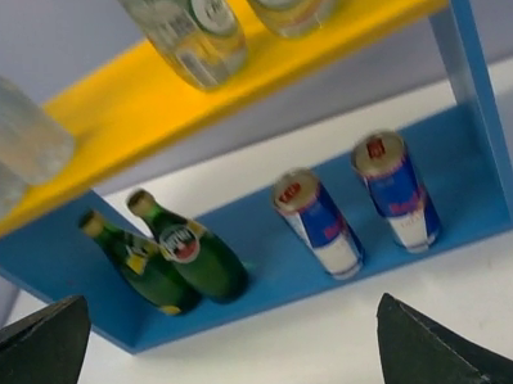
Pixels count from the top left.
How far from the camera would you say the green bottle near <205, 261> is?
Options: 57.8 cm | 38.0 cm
57.8 cm

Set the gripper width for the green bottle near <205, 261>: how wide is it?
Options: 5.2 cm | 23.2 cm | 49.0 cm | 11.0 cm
5.2 cm

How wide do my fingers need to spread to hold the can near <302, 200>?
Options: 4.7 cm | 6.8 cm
4.7 cm

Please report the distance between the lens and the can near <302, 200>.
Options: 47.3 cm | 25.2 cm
47.3 cm

